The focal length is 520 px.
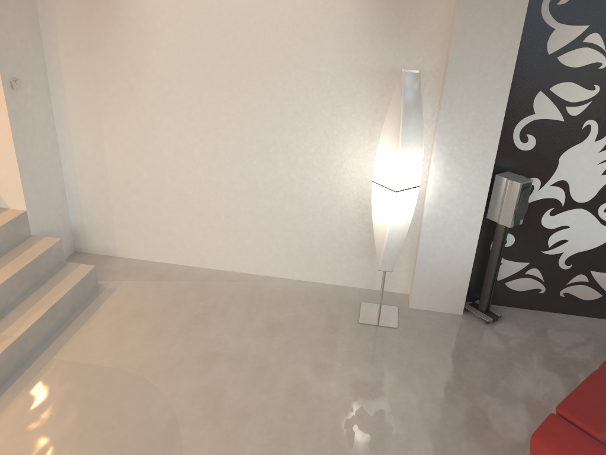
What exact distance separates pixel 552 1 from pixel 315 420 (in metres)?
2.88

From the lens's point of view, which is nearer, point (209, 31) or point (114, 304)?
point (209, 31)

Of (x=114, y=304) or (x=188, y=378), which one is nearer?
(x=188, y=378)

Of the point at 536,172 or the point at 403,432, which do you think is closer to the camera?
the point at 403,432

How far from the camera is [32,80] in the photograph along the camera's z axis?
3.81 metres

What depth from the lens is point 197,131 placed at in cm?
396

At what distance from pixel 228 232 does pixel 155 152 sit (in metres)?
0.84

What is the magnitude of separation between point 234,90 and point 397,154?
1.31m

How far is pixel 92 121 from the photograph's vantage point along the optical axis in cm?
406

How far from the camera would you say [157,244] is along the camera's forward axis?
4.43 m

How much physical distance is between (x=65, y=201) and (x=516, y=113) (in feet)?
11.7

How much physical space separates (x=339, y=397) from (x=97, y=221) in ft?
8.46

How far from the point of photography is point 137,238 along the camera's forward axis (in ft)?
14.6

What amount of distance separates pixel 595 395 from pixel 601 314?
6.95 ft

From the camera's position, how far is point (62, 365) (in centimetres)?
328

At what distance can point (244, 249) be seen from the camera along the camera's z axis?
432 cm

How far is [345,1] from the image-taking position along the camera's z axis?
341cm

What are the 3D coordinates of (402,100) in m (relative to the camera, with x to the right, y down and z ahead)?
(0.60, -0.77, 3.18)

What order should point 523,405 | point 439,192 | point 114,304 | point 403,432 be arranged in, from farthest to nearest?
point 114,304 > point 439,192 > point 523,405 > point 403,432

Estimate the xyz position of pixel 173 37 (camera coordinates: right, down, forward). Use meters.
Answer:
(-0.91, -1.33, 3.69)

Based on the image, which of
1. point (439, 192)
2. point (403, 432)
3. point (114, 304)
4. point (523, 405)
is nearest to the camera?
point (403, 432)

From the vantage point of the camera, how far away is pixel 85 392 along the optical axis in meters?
3.08

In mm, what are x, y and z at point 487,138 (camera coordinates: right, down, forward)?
(1203, -581, 3425)
